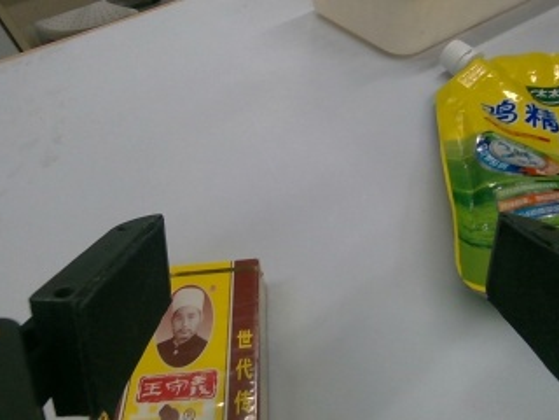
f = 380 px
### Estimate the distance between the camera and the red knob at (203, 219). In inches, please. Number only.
Red knob not found

### What distance separates the box at (196, 368) from the camera in inches? Number only.
5

